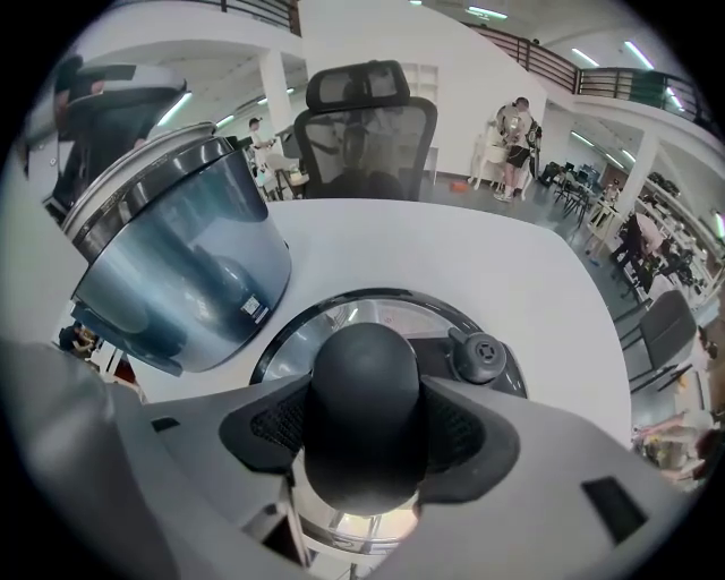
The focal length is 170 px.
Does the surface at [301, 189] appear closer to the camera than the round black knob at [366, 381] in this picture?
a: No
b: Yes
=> a
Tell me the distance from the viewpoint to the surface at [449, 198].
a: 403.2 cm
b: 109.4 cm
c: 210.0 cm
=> c
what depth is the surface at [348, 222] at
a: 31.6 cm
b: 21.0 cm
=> a
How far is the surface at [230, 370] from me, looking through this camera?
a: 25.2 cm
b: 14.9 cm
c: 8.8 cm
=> b
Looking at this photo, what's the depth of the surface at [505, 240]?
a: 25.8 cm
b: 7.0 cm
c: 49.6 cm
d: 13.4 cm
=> a
